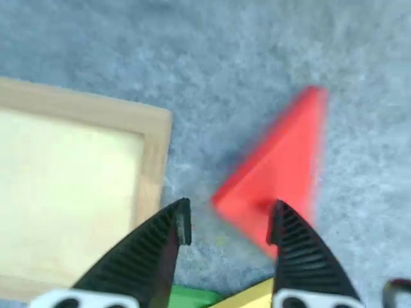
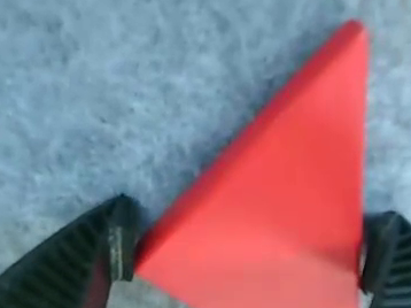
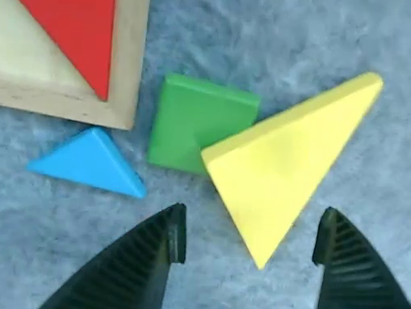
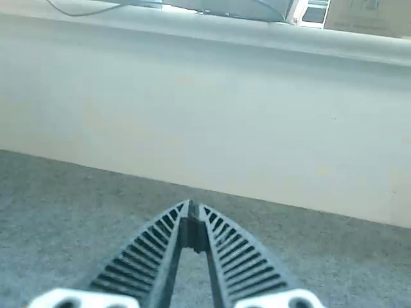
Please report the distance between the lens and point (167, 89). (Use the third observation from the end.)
101 millimeters.
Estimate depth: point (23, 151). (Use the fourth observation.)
535 millimeters.
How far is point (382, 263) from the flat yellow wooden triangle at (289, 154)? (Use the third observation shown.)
49 millimeters.
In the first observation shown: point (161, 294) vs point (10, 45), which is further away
Point (10, 45).
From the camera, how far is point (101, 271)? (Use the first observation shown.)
81 millimeters.
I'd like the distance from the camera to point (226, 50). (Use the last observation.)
407 millimeters.
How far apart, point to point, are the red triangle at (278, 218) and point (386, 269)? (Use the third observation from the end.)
22 millimeters.
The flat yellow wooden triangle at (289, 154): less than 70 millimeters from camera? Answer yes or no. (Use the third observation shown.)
No.
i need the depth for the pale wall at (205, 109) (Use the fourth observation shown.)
446 millimeters.
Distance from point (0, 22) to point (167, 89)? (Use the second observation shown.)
34 millimeters.
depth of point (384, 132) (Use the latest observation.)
412 millimeters.
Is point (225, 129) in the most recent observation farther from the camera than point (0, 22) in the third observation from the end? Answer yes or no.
Yes.
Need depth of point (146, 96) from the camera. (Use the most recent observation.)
455 millimeters.
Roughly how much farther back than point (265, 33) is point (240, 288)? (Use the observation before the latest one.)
55 millimeters.
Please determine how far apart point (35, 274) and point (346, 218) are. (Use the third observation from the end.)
62 millimeters.
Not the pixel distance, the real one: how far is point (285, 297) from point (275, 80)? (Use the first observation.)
82 millimeters.
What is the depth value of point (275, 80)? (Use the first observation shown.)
121 millimeters.
